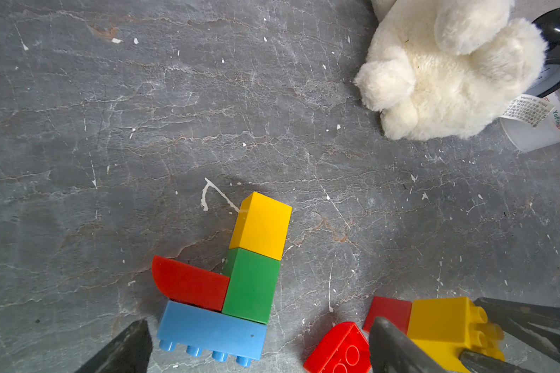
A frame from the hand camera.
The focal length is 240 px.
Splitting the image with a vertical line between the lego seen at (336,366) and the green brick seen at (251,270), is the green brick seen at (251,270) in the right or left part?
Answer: left
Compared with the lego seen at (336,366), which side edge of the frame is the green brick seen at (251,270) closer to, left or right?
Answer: left
